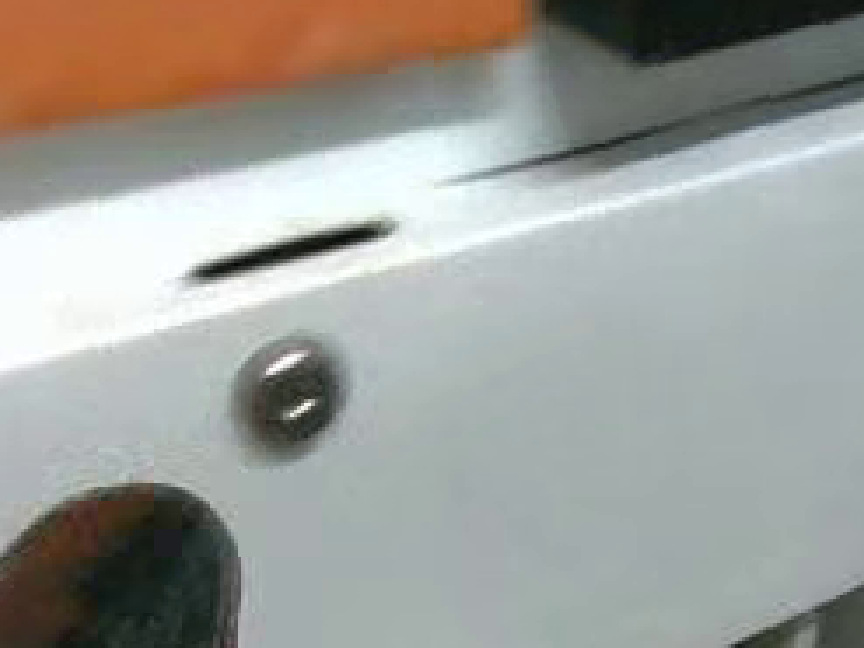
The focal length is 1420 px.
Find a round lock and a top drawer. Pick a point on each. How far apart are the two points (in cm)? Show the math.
Round lock: at (292, 380), depth ≈ 26.4 cm
Top drawer: at (666, 380), depth ≈ 32.0 cm
Offset in the image plane ≈ 7.4 cm
Depth offset = 32.0 - 26.4 = 5.6 cm
Distance = √(offset in the image plane² + depth offset²) = √(7.4² + 5.6²) = 9.3 cm
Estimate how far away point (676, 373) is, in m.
0.321
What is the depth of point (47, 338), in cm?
23.6
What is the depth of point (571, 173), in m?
0.287
